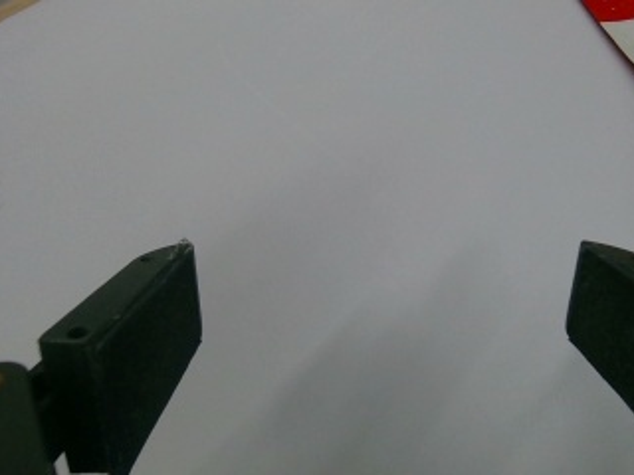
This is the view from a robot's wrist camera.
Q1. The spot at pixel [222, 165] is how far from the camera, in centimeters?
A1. Its depth is about 19.9 centimeters.

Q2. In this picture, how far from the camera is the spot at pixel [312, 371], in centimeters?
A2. I'd say 14.0 centimeters.

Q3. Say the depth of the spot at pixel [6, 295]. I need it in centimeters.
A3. 18.3 centimeters, roughly.

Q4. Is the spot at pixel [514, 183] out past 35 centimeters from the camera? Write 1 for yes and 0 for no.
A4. 0

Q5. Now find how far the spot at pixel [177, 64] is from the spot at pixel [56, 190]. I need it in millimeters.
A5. My estimate is 97 millimeters.

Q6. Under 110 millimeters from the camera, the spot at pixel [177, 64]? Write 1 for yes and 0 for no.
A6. 0

